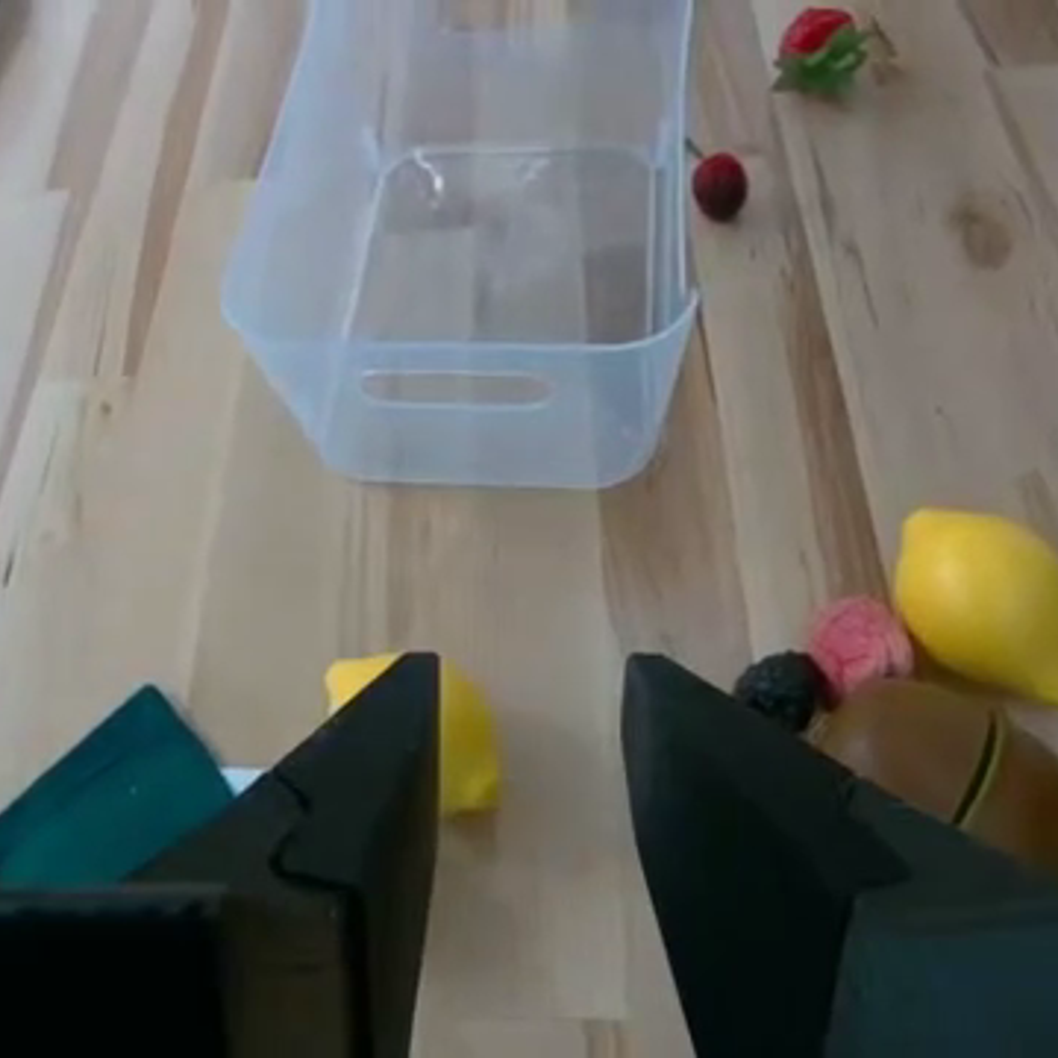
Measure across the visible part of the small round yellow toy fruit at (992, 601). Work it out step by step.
Physical span ≈ 4.6 cm
Edge pixels: (981, 681), (1004, 518)
Apparent span = √((1004 - 981)² + (681 - 518)²) = 165 px
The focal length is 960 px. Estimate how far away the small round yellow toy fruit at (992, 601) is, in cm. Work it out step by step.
Distance from the camera = focal length × physical span / apparent span = 960 × 4.6 / 165 = 26.8 cm
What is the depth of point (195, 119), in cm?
45.8
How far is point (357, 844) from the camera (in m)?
0.063
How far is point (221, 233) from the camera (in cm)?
41.5
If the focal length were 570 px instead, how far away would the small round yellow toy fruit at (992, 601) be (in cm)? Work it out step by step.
Distance from the camera = focal length × physical span / apparent span = 570 × 4.6 / 165 = 15.9 cm
